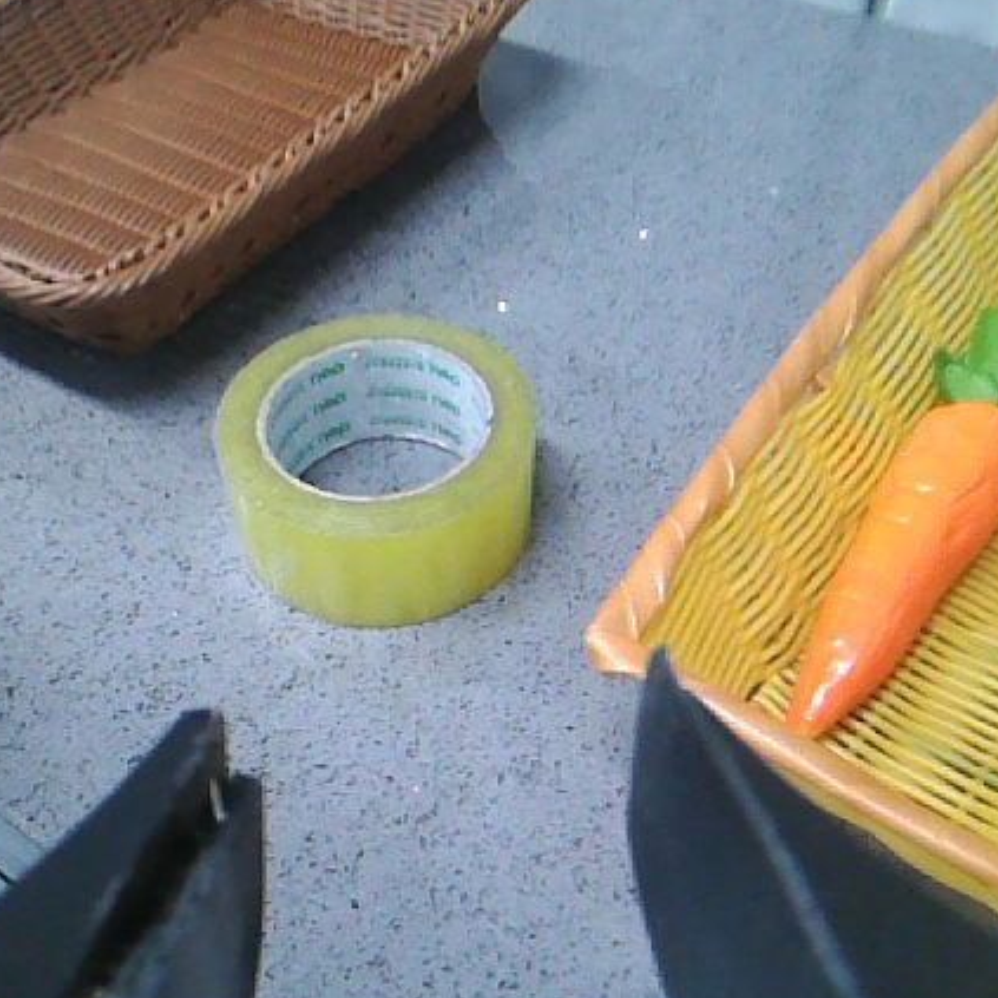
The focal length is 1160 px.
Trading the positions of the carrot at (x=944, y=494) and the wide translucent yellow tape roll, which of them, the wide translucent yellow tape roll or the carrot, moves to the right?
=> the wide translucent yellow tape roll
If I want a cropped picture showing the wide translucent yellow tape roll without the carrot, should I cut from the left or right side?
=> right
